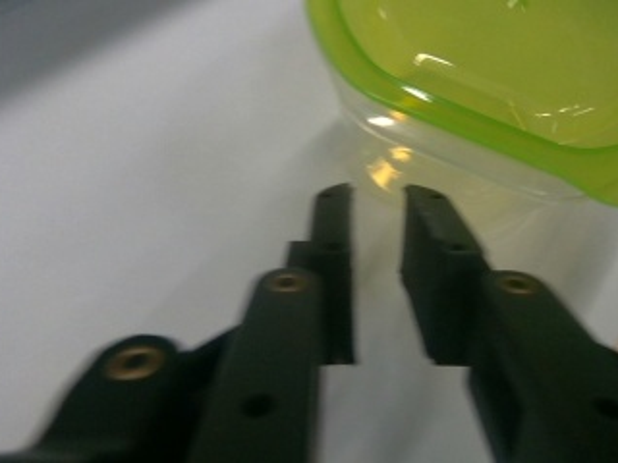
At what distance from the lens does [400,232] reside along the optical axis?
0.133 meters

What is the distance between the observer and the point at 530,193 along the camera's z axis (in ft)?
0.476

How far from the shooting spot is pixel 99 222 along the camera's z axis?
0.444ft

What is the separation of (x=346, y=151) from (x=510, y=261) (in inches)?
2.65

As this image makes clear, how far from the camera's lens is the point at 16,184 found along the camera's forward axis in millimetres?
140

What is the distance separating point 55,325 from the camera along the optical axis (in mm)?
122

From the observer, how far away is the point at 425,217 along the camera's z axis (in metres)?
0.091

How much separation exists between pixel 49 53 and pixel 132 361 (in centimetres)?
14.7

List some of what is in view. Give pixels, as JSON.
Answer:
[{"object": "container", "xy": [522, 87]}]

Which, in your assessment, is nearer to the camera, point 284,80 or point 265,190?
point 265,190

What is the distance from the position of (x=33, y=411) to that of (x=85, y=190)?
0.213 ft

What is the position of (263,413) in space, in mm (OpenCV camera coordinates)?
(-6, 23, 53)

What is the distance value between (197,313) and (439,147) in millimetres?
94

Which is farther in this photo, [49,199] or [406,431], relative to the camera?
[49,199]

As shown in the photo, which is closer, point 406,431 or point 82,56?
point 406,431

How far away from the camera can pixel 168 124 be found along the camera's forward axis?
0.152m

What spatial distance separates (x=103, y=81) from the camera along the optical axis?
15.8 centimetres

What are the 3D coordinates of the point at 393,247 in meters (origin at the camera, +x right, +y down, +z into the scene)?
(0.027, 0.005, 0.133)
